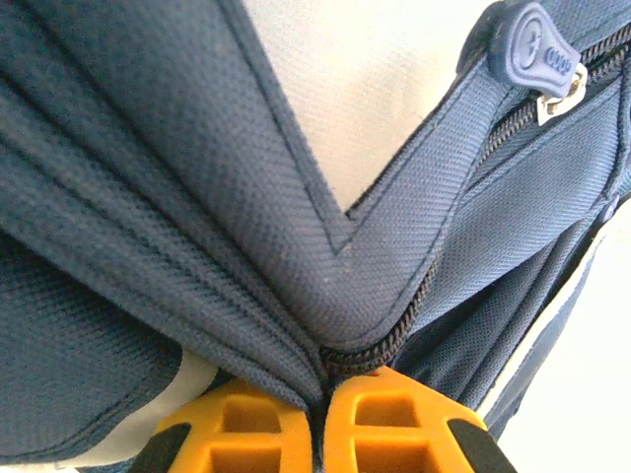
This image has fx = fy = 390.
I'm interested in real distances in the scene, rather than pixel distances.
Pixel 385,308 and pixel 364,391 are 1.6 cm apart.
Measured from the camera, pixel 407,440 is 5.8 cm away.
Along the camera's viewing axis, pixel 315,398 is 7.0 cm out.
The camera sees pixel 444,428 at a depth of 6.0 cm.
